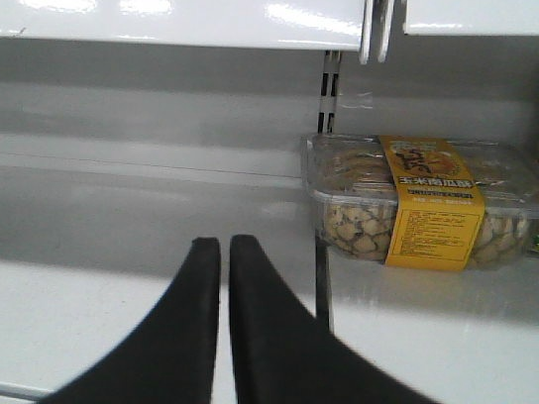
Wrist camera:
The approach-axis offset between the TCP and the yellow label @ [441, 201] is 11.3 inches.
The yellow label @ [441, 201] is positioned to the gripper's right.
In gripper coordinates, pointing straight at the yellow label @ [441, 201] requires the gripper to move down.
